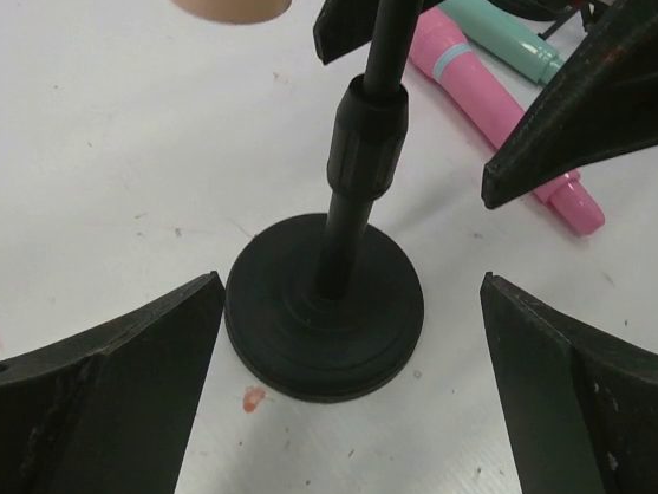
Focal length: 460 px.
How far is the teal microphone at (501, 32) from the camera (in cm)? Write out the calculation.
Physical size ≈ 3.5 cm
Opposite edges: (489, 50), (512, 18)
Size in the image = √((512 − 489)² + (50 − 18)²) = 39 px
Distance from the camera = focal length × physical size ÷ size in the image = 460 × 3.5 ÷ 39 = 41.3 cm
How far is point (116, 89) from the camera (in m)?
0.322
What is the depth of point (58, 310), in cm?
23.1
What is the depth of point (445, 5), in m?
0.426
